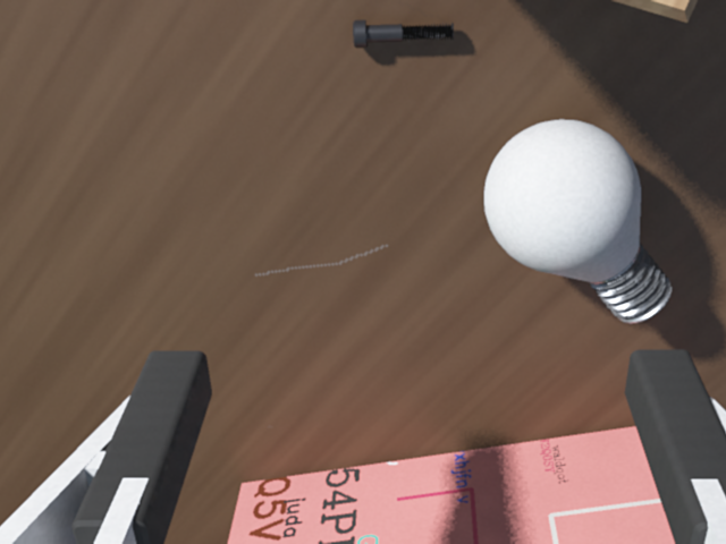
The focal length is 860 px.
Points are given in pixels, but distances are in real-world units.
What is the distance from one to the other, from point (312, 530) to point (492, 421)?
46 mm

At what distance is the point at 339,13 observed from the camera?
14.7 cm

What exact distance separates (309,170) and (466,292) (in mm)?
41

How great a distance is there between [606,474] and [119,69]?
0.413 feet

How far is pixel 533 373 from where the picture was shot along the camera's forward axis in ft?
0.607

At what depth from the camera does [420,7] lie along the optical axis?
146mm

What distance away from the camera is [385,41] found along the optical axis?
0.146 meters

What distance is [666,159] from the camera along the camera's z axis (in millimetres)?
158

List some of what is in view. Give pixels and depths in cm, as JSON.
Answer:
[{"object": "bulb", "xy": [575, 213], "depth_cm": 13.5}, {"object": "bolt", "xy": [397, 33], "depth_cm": 14.5}]

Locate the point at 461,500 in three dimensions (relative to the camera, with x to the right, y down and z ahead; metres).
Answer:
(0.021, 0.049, 0.184)

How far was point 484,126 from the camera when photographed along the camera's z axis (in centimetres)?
15.6

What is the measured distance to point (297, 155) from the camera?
161mm

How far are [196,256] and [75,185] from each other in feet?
0.087

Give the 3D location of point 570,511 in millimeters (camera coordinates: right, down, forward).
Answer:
(42, 49, 174)

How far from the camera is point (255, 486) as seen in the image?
203mm
